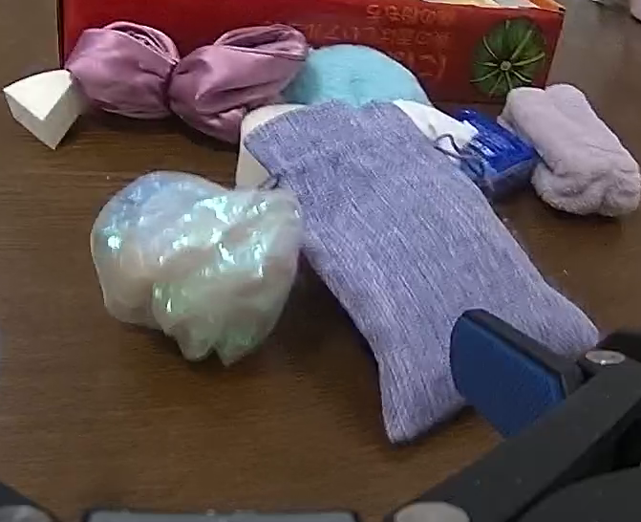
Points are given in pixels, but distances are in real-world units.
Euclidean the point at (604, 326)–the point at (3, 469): 236 mm.
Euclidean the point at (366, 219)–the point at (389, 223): 8 mm.
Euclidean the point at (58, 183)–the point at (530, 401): 255 mm.
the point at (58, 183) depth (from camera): 310 mm.
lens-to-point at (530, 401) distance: 116 mm.
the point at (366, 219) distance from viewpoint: 259 mm.
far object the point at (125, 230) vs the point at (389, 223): The point at (389, 223).
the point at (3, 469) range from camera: 187 mm.
